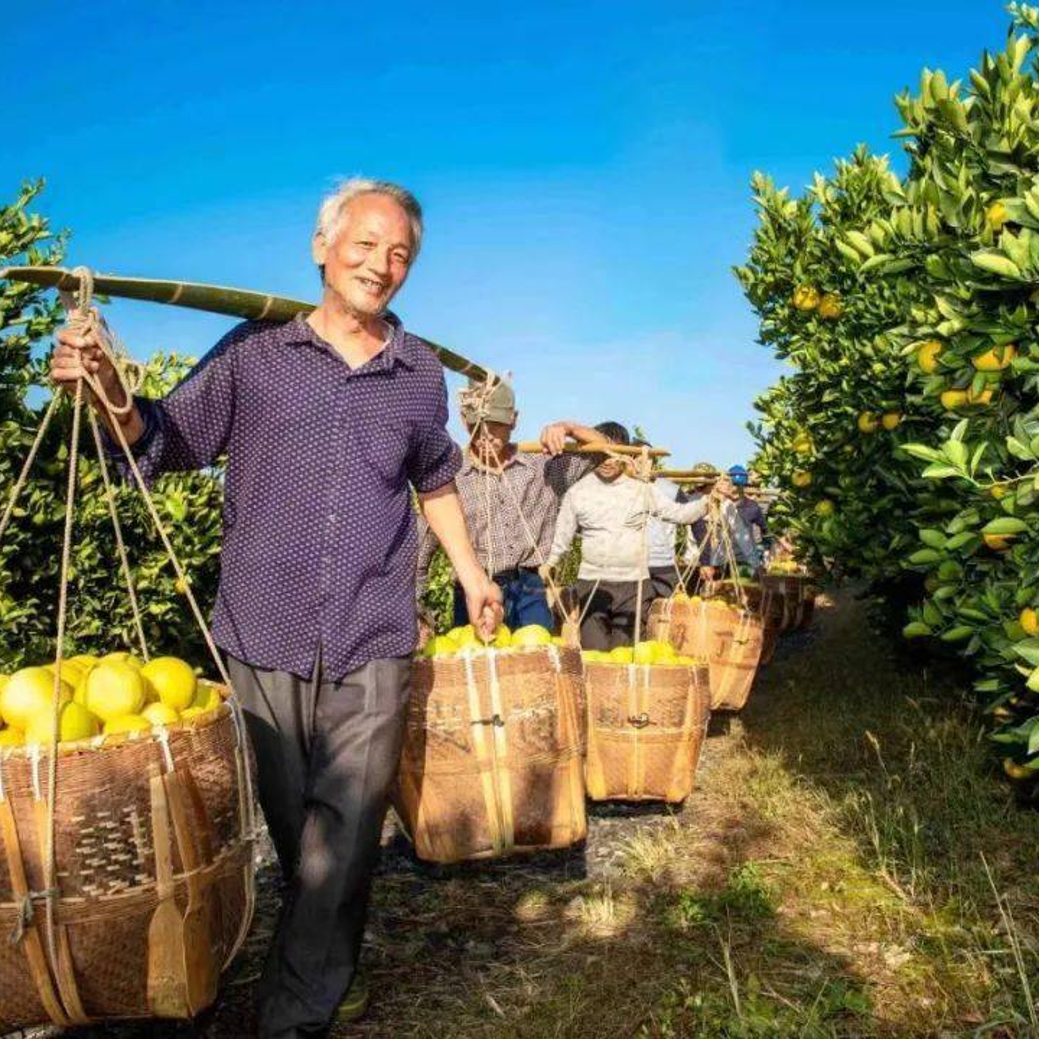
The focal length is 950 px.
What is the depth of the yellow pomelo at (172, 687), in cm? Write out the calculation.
Edge pixels: (141, 672), (195, 672)
True size ≈ 14.6 cm
Apparent size = 195 - 141 = 54 px
Depth = focal length × true size / apparent size = 950 × 14.6 / 54 = 256.9 cm
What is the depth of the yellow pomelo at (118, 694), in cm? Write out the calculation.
Edge pixels: (109, 659), (109, 721)
True size ≈ 15.7 cm
Apparent size = 721 - 659 = 62 px
Depth = focal length × true size / apparent size = 950 × 15.7 / 62 = 240.6 cm
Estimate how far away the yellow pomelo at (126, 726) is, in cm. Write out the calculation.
Edge pixels: (102, 728), (150, 723)
True size ≈ 11.7 cm
Apparent size = √((150 - 102)² + (728 - 723)²) = 48 px
Depth = focal length × true size / apparent size = 950 × 11.7 / 48 = 231.6 cm
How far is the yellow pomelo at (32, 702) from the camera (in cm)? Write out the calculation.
Edge pixels: (25, 668), (24, 729)
True size ≈ 15.0 cm
Apparent size = √((25 - 24)² + (729 - 668)²) = 61 px
Depth = focal length × true size / apparent size = 950 × 15.0 / 61 = 233.6 cm
